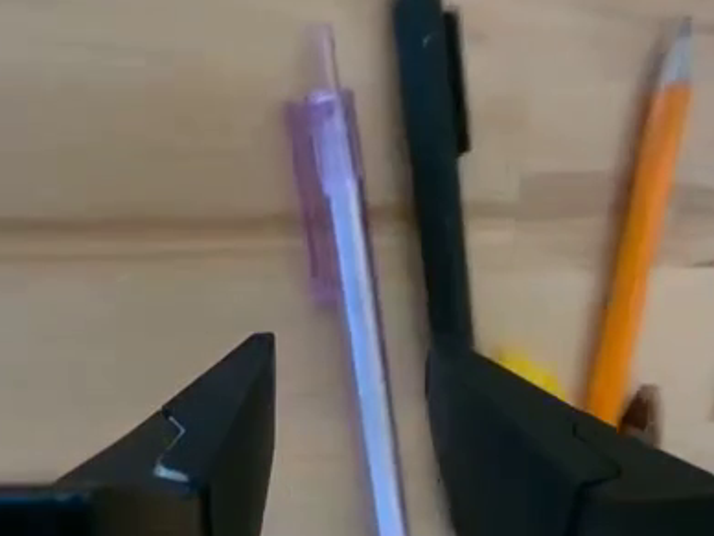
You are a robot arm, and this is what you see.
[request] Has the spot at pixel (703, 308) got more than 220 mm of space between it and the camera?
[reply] no
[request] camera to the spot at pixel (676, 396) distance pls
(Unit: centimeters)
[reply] Somewhere near 17.2 cm.
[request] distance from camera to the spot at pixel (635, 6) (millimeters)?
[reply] About 139 mm.
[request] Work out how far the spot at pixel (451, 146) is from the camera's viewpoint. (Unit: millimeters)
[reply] Somewhere near 132 mm.
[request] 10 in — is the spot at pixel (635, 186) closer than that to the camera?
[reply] yes
